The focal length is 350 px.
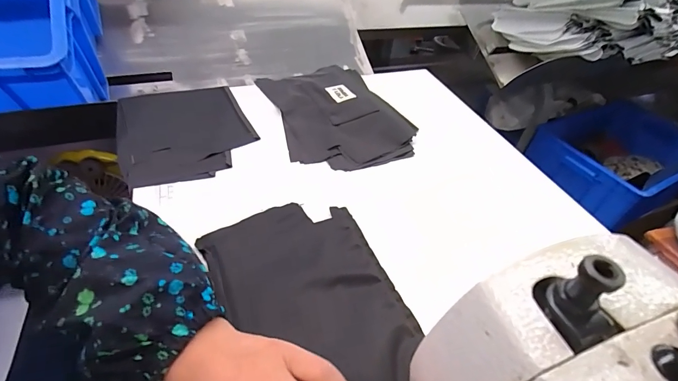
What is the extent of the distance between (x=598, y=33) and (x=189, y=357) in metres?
1.029

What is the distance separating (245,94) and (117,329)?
17.49 inches

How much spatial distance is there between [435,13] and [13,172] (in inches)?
39.83

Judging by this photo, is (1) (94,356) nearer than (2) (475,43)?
Yes

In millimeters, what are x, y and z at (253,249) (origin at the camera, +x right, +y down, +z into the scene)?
(-89, 62, 363)

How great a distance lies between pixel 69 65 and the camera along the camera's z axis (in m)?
0.499

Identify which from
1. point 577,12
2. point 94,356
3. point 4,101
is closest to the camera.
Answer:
point 94,356

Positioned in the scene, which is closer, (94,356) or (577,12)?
(94,356)

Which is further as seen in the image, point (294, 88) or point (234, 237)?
point (294, 88)

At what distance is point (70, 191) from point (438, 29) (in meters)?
0.947

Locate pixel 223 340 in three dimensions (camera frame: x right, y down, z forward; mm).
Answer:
(-81, 104, 244)

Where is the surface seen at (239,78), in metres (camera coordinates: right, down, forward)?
(-0.213, -0.240, 0.749)

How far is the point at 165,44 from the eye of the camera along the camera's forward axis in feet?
2.403

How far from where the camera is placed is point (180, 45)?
73.8 cm

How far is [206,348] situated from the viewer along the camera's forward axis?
0.239 m

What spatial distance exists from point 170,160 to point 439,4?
0.881m

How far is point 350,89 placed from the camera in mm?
584

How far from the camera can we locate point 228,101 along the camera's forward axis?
22.45 inches

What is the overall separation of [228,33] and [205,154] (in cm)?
44.2

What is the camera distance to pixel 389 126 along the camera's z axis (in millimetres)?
532

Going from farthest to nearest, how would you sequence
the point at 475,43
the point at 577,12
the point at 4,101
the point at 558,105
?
the point at 558,105
the point at 475,43
the point at 577,12
the point at 4,101

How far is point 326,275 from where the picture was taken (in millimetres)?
349

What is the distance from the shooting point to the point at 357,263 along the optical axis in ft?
1.198
